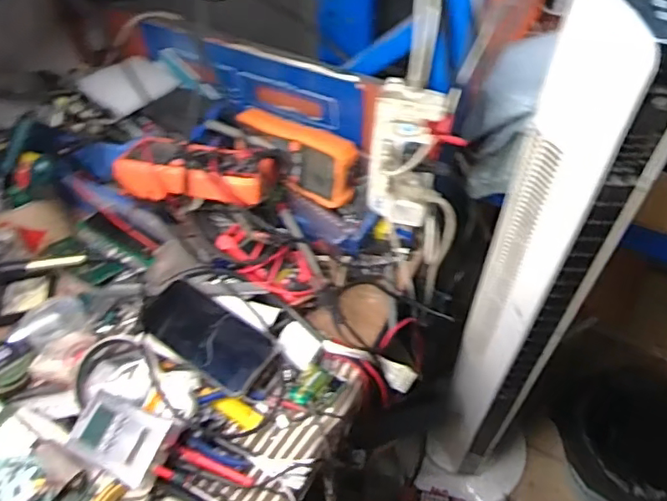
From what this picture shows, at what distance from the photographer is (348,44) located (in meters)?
0.750

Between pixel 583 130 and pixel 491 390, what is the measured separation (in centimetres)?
47.7

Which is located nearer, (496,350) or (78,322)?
(78,322)

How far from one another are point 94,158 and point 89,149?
0.043 ft

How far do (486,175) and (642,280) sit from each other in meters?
0.866

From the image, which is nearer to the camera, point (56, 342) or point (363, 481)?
point (56, 342)

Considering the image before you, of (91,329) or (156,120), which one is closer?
(91,329)

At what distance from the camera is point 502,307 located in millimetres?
751

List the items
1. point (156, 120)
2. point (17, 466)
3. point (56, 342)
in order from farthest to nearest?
1. point (156, 120)
2. point (56, 342)
3. point (17, 466)

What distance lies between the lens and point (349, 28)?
73.9cm

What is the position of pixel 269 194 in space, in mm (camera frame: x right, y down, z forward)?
(-82, -72, 719)

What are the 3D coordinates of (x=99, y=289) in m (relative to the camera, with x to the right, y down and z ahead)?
(-0.295, 0.049, 0.703)

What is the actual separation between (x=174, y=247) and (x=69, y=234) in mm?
178

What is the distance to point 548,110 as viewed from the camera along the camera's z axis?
0.553 metres

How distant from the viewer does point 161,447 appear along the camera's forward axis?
537 millimetres

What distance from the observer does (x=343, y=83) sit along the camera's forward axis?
0.683 meters

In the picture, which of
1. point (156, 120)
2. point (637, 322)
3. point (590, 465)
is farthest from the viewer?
point (637, 322)

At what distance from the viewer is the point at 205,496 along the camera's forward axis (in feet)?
1.858

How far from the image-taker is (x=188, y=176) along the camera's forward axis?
0.661 meters

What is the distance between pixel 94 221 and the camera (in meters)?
0.731

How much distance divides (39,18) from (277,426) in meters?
0.686

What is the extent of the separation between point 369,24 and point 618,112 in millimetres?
385

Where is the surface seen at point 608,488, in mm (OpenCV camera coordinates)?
(494, 427, 1012)
